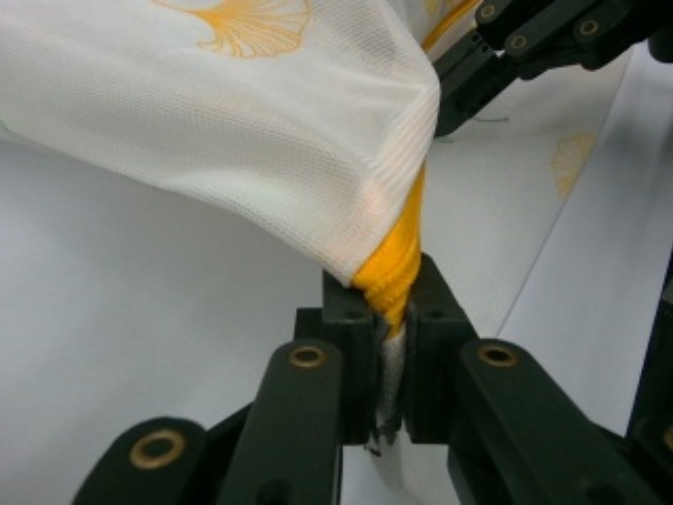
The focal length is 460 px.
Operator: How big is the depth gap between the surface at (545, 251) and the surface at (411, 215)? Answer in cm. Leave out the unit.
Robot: 12.0
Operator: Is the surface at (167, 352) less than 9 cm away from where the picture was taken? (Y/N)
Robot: N
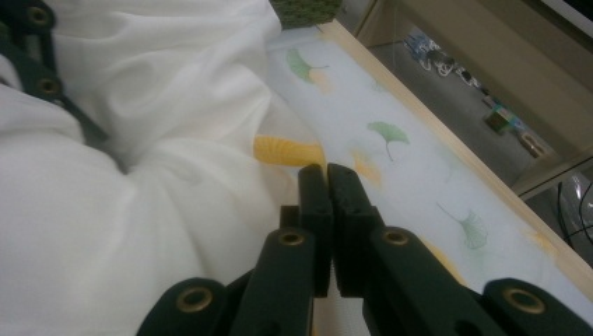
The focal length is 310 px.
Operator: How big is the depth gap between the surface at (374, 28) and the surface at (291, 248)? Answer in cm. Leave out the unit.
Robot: 165.7
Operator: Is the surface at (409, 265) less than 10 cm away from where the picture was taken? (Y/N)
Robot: Y
